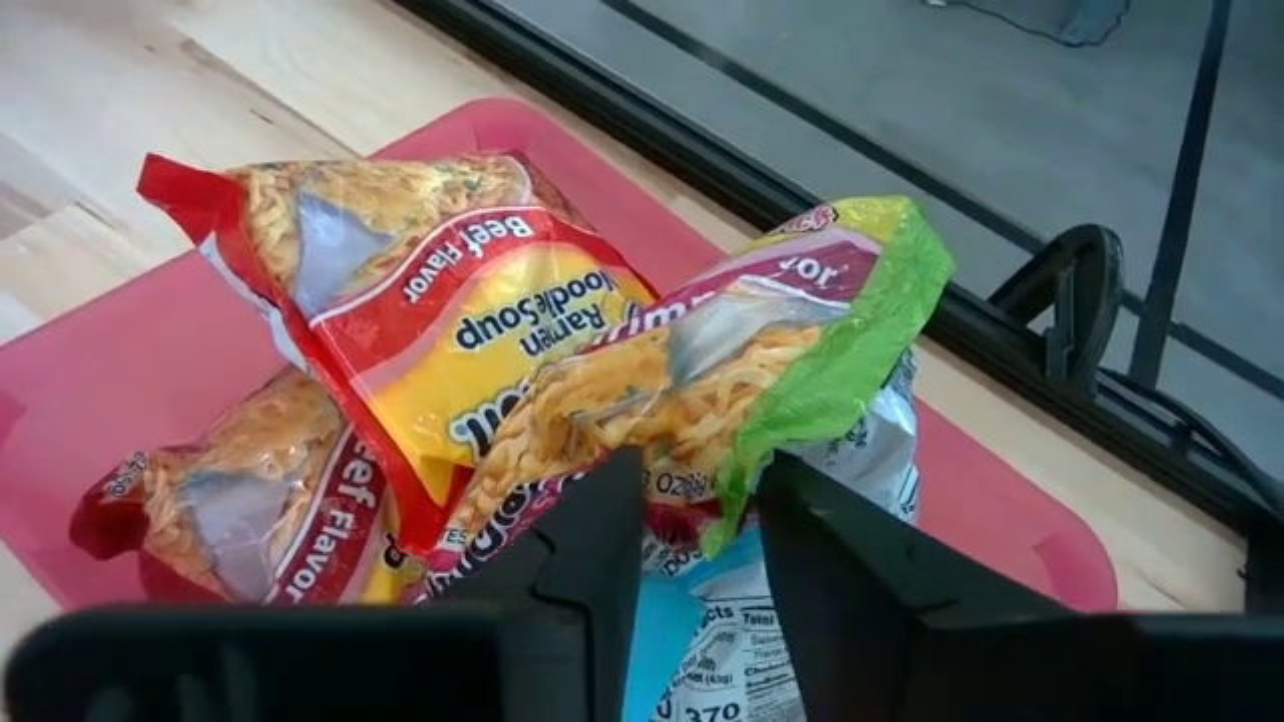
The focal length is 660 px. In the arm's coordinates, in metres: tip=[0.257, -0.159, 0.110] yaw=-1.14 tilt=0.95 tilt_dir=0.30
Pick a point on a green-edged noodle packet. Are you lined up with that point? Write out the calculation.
Green-edged noodle packet: at (805, 343)
Spot straight below the gripper: (705, 474)
Error right in the image ≈ 0.015 m
Error up in the image ≈ 0.019 m
Image right, in the arm's axes = (cos(yaw), sin(yaw)) = (cos(-1.14), sin(-1.14)) = (0.418, -0.909)
Image up, in the arm's axes = (-sin(yaw), cos(yaw)) = (0.909, 0.418)
Move = error right * image right + error up * image up = 0.015 * (0.418, -0.909) + 0.019 * (0.909, 0.418) = (0.024, -0.006) m
Target = tip + move = (0.257, -0.159) + (0.024, -0.006) = (0.281, -0.165) m
Distance to move = sqrt(0.024^2 + (-0.006)^2) = 0.025 m
Lined up (within 0.02 m)? 0.025 >= 0.02, so no
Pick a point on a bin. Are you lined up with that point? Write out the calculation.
Bin: at (121, 362)
Spot straight below the gripper: (705, 474)
Error right in the image ≈ -0.138 m
Error up in the image ≈ 0.049 m
Image right, in the arm's axes = (cos(yaw), sin(yaw)) = (cos(-1.14), sin(-1.14)) = (0.418, -0.909)
Image up, in the arm's axes = (-sin(yaw), cos(yaw)) = (0.909, 0.418)
Move = error right * image right + error up * image up = -0.138 * (0.418, -0.909) + 0.049 * (0.909, 0.418) = (-0.013, 0.146) m
Target = tip + move = (0.257, -0.159) + (-0.013, 0.146) = (0.244, -0.013) m
Distance to move = sqrt((-0.013)^2 + 0.146^2) = 0.147 m
Lined up (within 0.02 m)? 0.147 >= 0.02, so no
